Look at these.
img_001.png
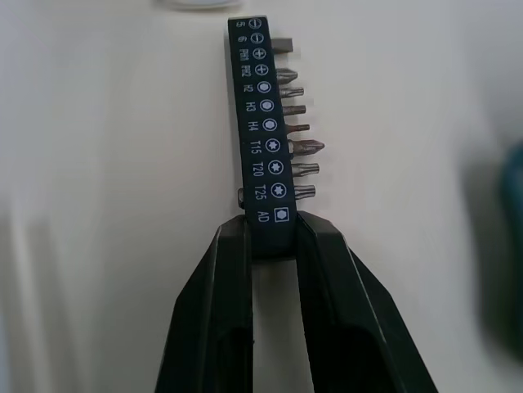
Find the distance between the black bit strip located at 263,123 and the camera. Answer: 9.7 cm
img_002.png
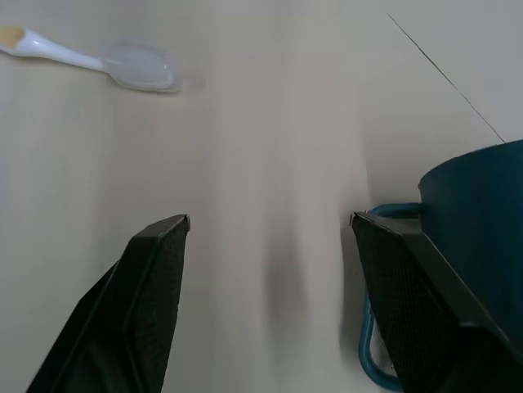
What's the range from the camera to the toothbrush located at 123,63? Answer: 18.9 cm
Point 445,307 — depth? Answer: 5.6 cm
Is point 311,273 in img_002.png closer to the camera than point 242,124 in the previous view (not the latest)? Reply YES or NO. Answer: NO
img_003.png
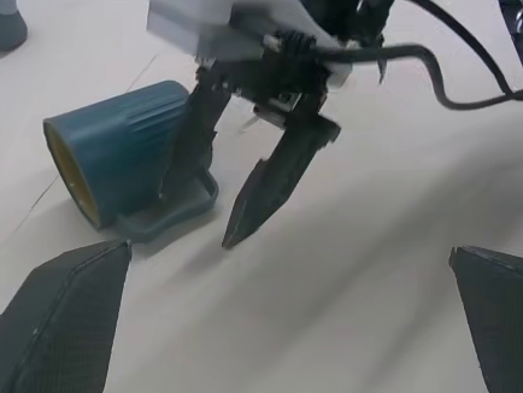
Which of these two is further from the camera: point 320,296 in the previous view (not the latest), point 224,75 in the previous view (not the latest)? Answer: point 224,75 in the previous view (not the latest)
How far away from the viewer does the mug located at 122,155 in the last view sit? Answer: 30.7 cm
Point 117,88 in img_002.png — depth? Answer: 18.8 cm
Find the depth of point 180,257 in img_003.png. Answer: 31.7 cm
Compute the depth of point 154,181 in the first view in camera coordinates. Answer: 10.8 cm
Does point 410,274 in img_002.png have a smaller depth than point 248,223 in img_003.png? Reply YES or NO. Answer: YES
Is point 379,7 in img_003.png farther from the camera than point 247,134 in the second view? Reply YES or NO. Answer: YES
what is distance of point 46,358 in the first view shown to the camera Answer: 8.9 cm
